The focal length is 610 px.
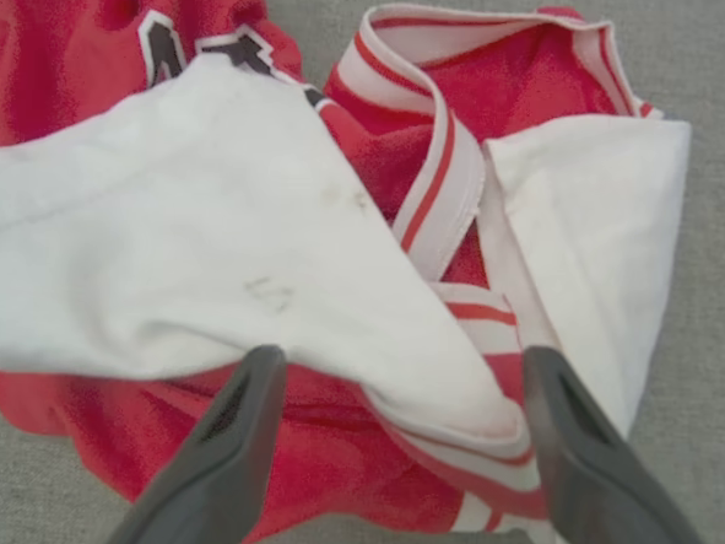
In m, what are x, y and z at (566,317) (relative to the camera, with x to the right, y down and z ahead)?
(0.050, 0.011, 0.146)

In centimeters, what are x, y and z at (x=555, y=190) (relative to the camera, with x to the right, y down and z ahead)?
(5.2, -2.2, 16.4)

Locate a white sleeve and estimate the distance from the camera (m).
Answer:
(167, 249), 0.140 m

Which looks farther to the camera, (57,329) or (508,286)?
(508,286)

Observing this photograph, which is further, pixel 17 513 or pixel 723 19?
pixel 723 19

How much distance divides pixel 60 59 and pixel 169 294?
0.10 metres

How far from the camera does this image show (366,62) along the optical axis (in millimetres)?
182

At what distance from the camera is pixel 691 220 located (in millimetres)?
208

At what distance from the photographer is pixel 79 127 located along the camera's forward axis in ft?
0.51

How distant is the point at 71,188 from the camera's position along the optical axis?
0.15 meters

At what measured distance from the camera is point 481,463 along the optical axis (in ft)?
0.39

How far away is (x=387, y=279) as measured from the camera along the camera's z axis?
5.01 inches

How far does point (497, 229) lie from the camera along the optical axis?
0.17 metres

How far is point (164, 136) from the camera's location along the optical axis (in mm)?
152

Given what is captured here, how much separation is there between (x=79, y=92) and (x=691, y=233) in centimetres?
20.2

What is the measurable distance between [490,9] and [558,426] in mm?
201

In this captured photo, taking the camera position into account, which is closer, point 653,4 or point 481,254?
point 481,254
